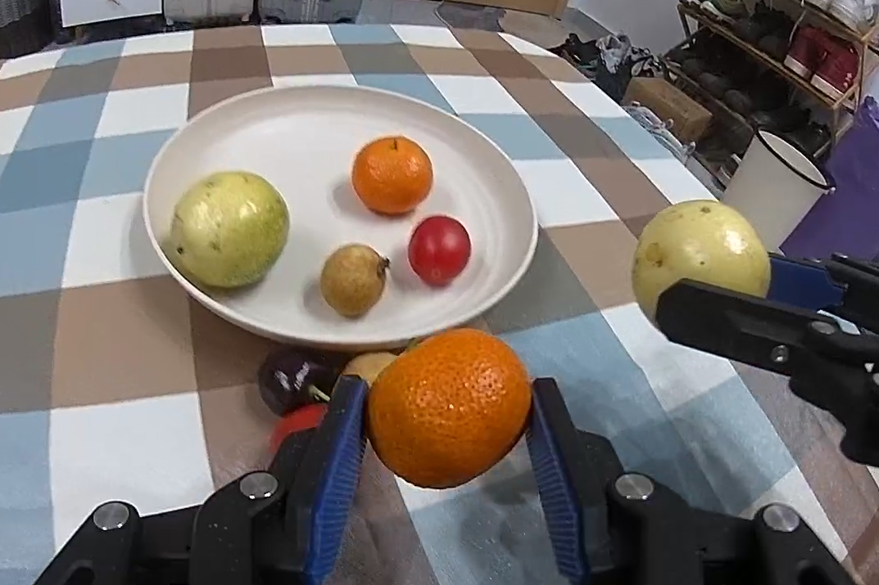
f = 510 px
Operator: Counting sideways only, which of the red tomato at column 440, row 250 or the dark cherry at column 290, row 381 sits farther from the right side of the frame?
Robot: the dark cherry
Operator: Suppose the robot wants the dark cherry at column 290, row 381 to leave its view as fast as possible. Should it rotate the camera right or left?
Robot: right
